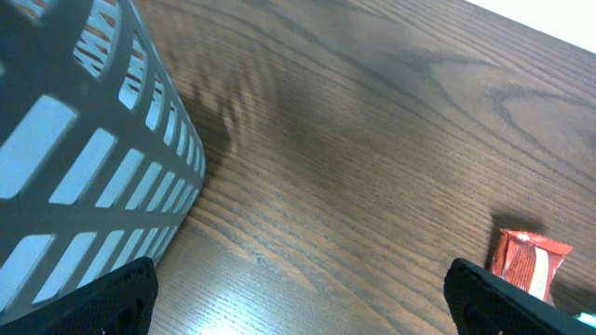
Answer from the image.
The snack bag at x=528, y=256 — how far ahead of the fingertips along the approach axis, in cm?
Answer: 11.9 cm
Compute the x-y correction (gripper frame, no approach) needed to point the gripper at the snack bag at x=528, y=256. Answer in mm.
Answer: right by 188 mm, then down by 101 mm
